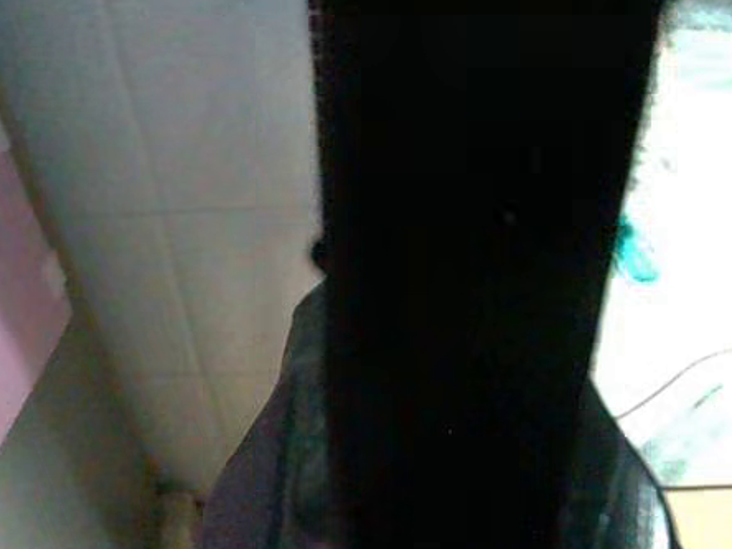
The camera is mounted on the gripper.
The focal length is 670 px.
### Tell me how far into the scene the point at (172, 40) sits, measured from the camera. A rough figure will do.
The depth is 62 centimeters.

### Of the point at (454, 73) and the point at (699, 488), which has the smaller depth?
The point at (454, 73) is the nearer one.

### What depth would a depth sensor at the camera report for the point at (5, 401)? A rough figure will do.
I'd estimate 51 centimeters.

### Let me know the depth of the point at (180, 61). A rough figure will do.
63 centimeters.

### For this image, is the point at (211, 99) less than 100 centimeters away from the camera? Return a boolean.
True

### how far between the point at (454, 73) and the point at (699, 488)
A rough figure will do.
Best guess: 105 centimeters.

### From where this photo was taken, how far away is the point at (236, 98)? A rough figure will do.
Looks like 64 centimeters.

